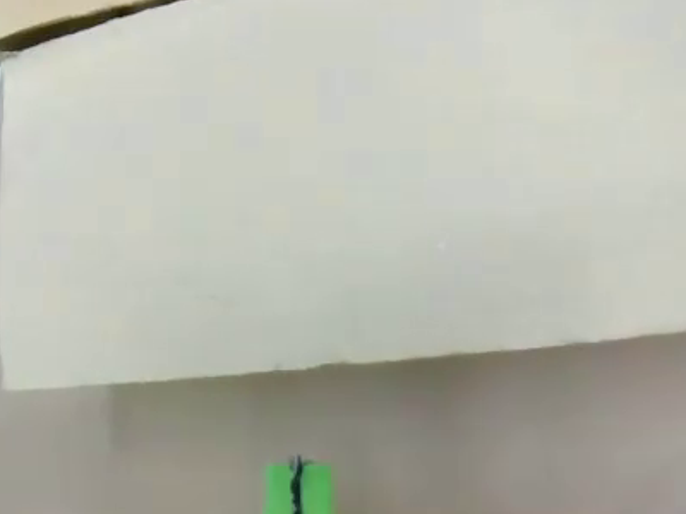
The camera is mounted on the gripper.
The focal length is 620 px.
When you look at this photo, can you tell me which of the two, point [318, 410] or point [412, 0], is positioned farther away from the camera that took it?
Point [318, 410] is the more distant one.

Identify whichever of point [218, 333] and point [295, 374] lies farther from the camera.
That's point [295, 374].

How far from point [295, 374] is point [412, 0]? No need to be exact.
Estimated: 161 millimetres.

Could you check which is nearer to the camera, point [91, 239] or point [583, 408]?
Pretty sure it's point [91, 239].

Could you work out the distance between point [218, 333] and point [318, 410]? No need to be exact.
Looks like 100 millimetres.

